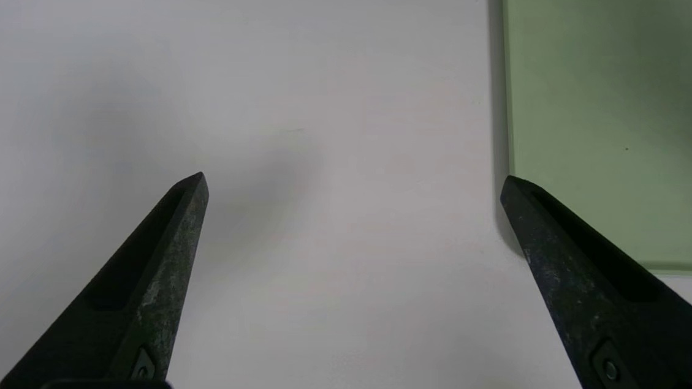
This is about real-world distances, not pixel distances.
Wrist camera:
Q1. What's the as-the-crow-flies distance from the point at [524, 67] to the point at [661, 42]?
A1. Roughly 4.2 inches in a straight line.

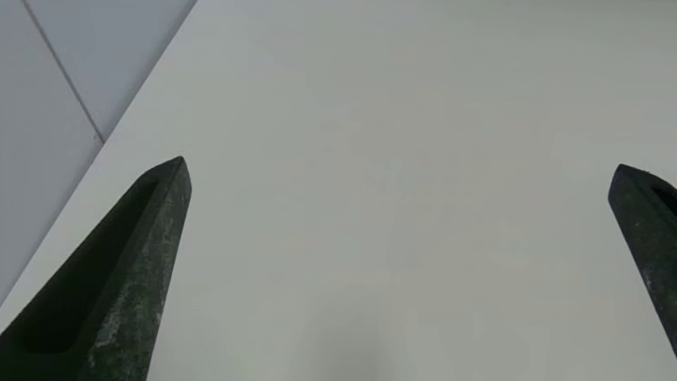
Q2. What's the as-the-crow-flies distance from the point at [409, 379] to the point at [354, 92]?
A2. Roughly 8.2 inches in a straight line.

